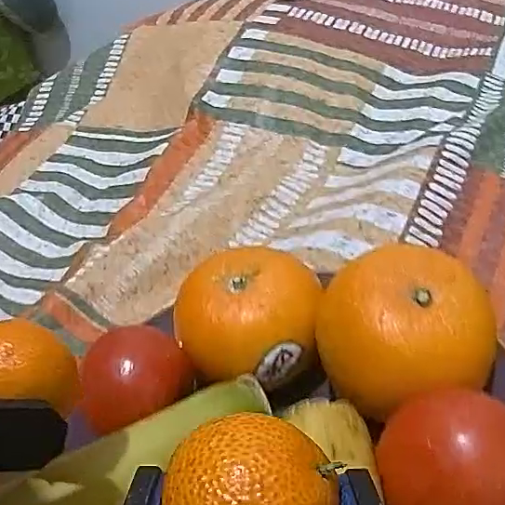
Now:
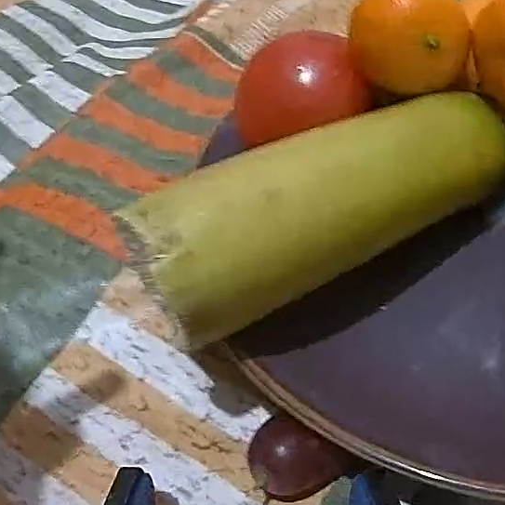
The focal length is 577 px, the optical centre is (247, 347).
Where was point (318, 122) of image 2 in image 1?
[130, 417]
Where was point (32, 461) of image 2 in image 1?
out of view
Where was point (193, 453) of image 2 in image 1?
out of view
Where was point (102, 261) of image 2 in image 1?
out of view
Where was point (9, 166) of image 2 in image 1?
out of view
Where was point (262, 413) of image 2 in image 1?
out of view
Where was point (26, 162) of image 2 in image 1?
out of view
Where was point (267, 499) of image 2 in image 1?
out of view
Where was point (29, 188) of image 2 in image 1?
out of view
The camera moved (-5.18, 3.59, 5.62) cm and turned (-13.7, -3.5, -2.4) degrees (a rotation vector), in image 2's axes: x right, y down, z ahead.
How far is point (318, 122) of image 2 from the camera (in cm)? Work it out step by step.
Match in image 1: (130, 417)
Lens distortion: too large to triangulate
Depth ≈ 14.8 cm
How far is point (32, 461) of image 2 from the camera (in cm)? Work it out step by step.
Match in image 1: out of view, so can't triangulate
Depth ≈ 14.0 cm
